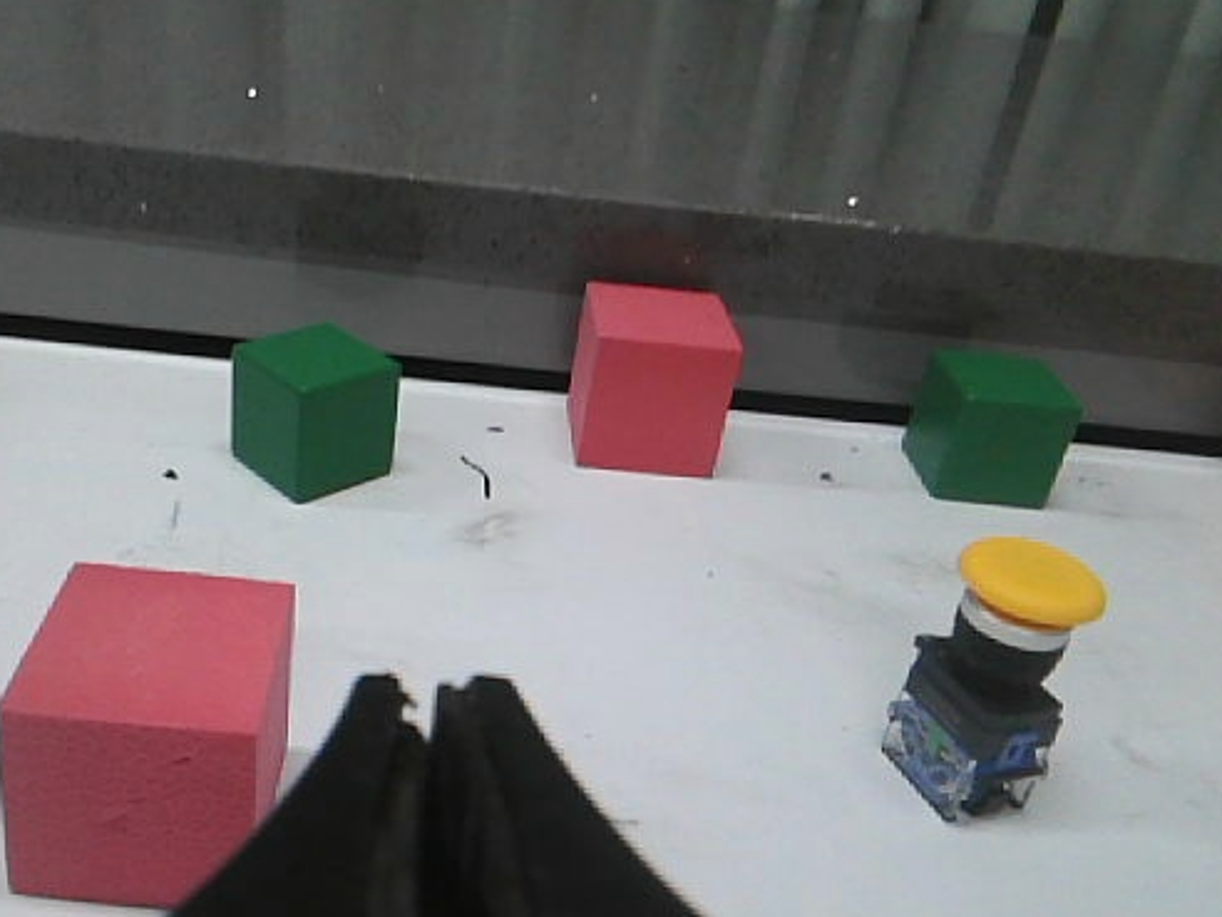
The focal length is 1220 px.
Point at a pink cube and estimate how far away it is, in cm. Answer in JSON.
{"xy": [142, 714], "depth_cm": 27.4}
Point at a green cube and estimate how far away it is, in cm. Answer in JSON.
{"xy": [314, 391], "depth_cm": 45.0}
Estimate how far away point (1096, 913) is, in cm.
33.2
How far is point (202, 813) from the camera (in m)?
0.28
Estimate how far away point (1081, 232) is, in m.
0.56
